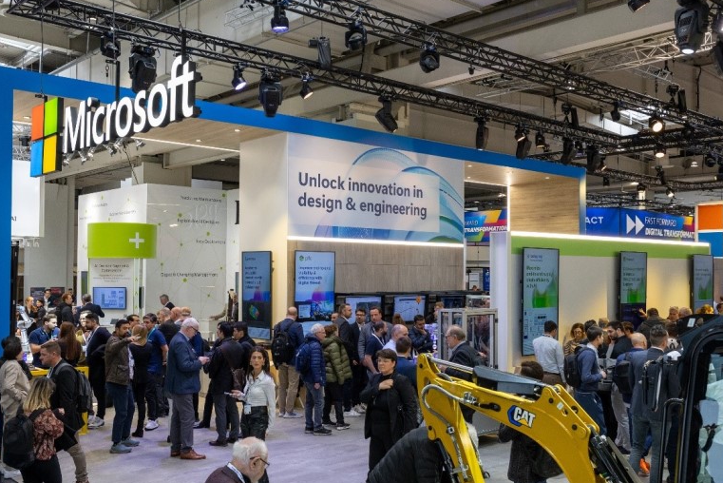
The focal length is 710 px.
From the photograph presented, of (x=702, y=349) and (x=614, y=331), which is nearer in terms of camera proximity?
(x=702, y=349)

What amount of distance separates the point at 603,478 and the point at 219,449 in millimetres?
5451

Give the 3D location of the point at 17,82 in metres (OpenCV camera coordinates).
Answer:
(-3.85, -1.78, 7.97)

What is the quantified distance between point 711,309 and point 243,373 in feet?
15.3

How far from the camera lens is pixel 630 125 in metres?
16.0

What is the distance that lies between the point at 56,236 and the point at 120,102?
17438 millimetres

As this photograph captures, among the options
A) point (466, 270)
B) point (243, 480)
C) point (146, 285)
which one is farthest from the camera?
point (466, 270)

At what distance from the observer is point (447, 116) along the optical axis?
16364 millimetres

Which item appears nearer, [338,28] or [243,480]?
[243,480]

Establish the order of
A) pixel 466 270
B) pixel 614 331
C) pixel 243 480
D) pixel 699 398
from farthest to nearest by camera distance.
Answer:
pixel 466 270
pixel 614 331
pixel 243 480
pixel 699 398

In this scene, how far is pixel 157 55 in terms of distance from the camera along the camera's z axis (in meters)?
13.0

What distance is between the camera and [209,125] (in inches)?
408

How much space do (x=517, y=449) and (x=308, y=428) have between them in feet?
14.9

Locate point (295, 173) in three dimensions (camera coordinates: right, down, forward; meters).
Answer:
(-1.02, -1.05, 11.04)

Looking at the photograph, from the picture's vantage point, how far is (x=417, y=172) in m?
12.9

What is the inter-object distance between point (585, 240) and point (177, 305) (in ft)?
32.9

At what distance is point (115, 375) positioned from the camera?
7466 mm

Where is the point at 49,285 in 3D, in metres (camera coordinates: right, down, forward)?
(-10.17, 1.44, 23.12)

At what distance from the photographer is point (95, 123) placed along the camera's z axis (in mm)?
7586

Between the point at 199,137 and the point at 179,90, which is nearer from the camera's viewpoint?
the point at 179,90

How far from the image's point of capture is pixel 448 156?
13.5m

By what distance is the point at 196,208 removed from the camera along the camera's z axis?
1752cm

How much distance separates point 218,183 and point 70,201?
6.96 m
